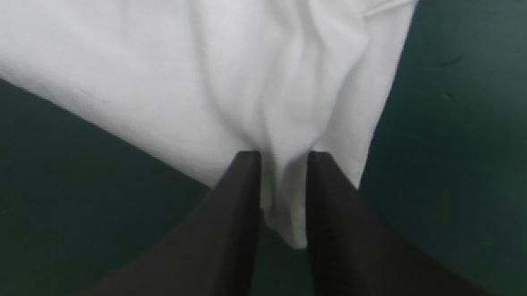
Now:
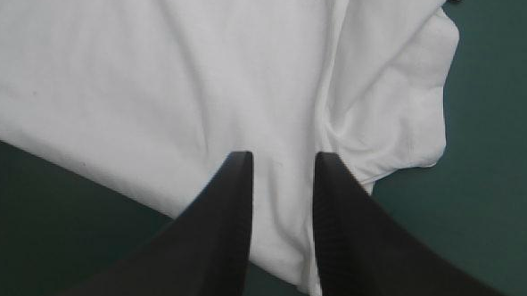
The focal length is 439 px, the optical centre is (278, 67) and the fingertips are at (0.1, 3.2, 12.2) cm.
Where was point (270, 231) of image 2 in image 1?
[201, 114]
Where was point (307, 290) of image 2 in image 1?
[274, 225]
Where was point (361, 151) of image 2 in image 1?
out of view
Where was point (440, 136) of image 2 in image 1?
out of view
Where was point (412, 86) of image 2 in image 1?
out of view
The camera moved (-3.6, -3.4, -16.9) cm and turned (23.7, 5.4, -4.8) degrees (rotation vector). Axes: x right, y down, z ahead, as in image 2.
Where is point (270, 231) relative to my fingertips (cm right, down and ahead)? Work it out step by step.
In image 1: (201, 114)
Lens distortion: small
Without the rotation = (201, 114) rotated by (-23.7, -5.4, 4.8) degrees = (130, 312)
Shift in x = 130 − 270 = -140 px
Pixels from centre = 130 − 278 = -148 px
Depth = (focal length × move right − pixels from centre × move ahead) / shift = (439 × (-3.6) − (-148) × (-16.9)) / (-140) = (-1580.4 − 2501.2) / (-140) = -4081.6 / (-140) = 29.2 cm
Right of the camera = (x − centre x) × depth / focal length = (270 − 278) × 29.2 / 439 = -0.5 cm
Down from the camera = (y − centre y) × depth / focal length = (231 − 67) × 29.2 / 439 = 10.9 cm
Offset = (right, down, depth) − fingertips = (-0.5, 10.9, 29.2) − (0.1, 3.2, 12.2) = (-0.6, 7.7, 17.0) cm
Would closing now pinch that exact spot? no
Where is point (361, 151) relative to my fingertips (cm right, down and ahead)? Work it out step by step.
In image 1: out of view, so can't triangulate
Estimated depth ≈ 29.4 cm
Right of the camera = (x − centre x) × depth / focal length = (361 − 278) × 29.4 / 439 = 5.6 cm
Down from the camera = (y − centre y) × depth / focal length = (151 − 67) × 29.4 / 439 = 5.6 cm
Offset = (right, down, depth) − fingertips = (5.6, 5.6, 29.4) − (0.1, 3.2, 12.2) = (5.5, 2.4, 17.2) cm
Would closing now pinch that exact spot? no
